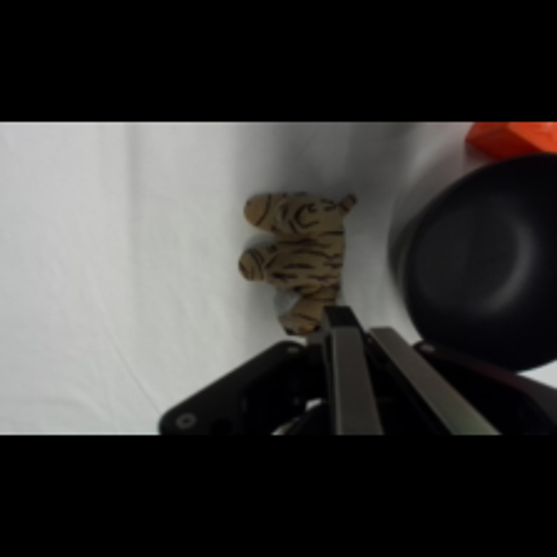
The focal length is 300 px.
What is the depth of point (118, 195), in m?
0.28
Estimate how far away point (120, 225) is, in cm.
28.9
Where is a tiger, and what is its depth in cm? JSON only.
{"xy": [307, 254], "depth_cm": 25.2}
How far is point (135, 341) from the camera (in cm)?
31.9
